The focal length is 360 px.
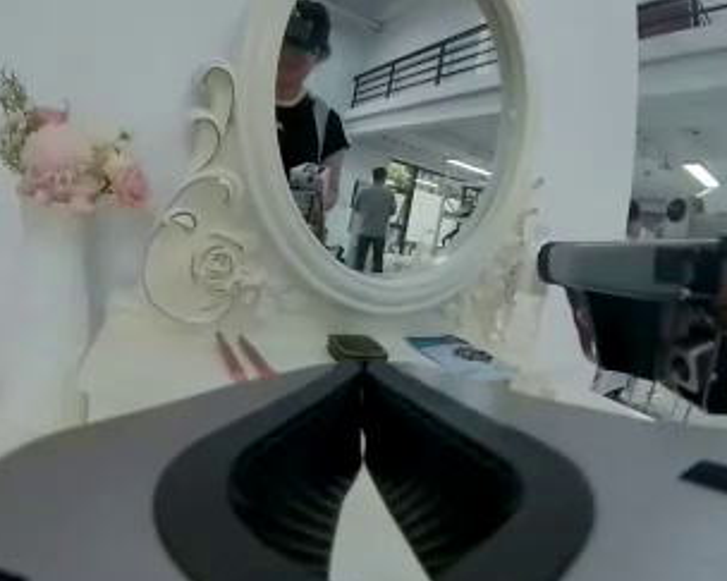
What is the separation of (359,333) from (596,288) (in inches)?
15.26

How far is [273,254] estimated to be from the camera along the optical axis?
0.451 m

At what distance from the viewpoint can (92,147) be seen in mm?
269

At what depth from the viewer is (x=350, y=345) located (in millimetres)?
486

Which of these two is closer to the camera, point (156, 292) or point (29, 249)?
point (29, 249)

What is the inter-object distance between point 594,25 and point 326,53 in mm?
784

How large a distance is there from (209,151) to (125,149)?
9.5 centimetres

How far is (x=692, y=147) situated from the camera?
288.1 cm

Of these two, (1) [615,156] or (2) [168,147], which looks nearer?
(2) [168,147]

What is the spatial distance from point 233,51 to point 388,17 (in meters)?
0.275

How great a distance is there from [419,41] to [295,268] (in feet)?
1.406

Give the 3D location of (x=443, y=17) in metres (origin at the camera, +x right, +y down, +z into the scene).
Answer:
(0.147, -0.469, 0.505)

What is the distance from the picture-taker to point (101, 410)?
301 mm

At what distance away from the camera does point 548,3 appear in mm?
567

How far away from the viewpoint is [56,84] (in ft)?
0.957

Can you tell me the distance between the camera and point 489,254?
0.623 meters

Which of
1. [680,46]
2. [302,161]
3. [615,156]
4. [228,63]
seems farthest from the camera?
[680,46]

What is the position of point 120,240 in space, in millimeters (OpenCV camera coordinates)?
(-284, -46, 378)

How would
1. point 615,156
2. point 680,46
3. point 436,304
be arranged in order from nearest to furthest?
point 436,304
point 615,156
point 680,46

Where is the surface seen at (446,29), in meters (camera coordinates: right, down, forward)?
(0.151, -0.451, 0.517)

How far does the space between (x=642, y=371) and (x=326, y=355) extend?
1.159 feet

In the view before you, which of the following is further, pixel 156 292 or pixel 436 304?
pixel 436 304

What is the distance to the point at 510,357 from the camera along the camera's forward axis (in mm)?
603
